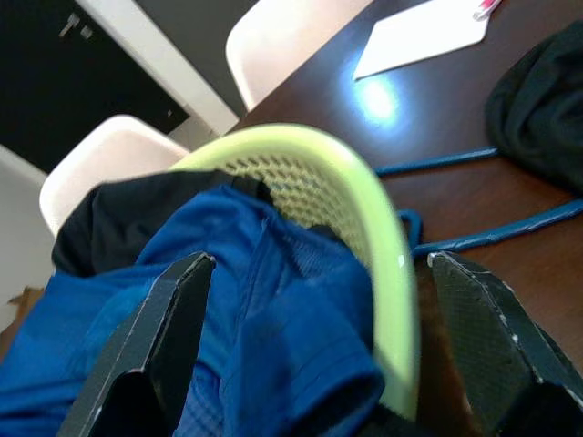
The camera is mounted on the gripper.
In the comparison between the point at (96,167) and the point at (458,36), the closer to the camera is the point at (458,36).
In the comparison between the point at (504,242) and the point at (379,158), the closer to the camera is the point at (504,242).
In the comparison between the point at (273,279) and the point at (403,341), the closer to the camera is the point at (403,341).
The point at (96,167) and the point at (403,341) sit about 773 millimetres from each other.
